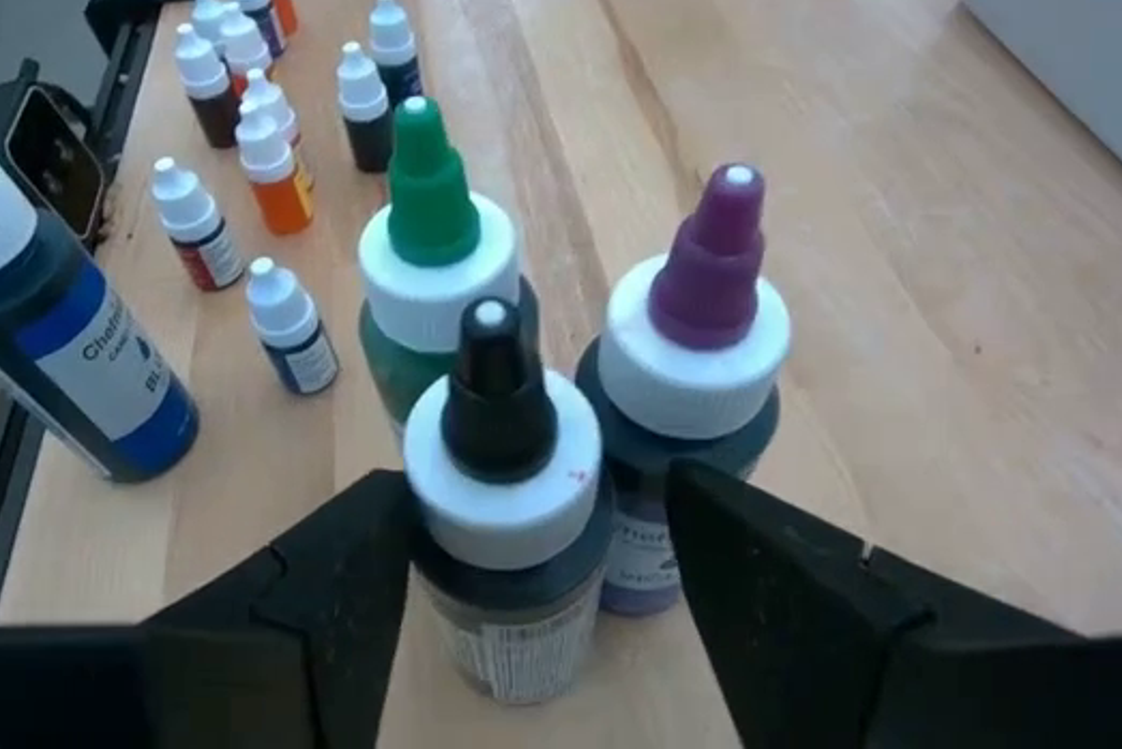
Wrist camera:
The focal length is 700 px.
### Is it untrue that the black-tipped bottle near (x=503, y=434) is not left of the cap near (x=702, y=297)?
Yes.

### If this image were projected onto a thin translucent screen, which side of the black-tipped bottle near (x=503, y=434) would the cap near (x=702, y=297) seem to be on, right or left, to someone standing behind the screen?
Left.

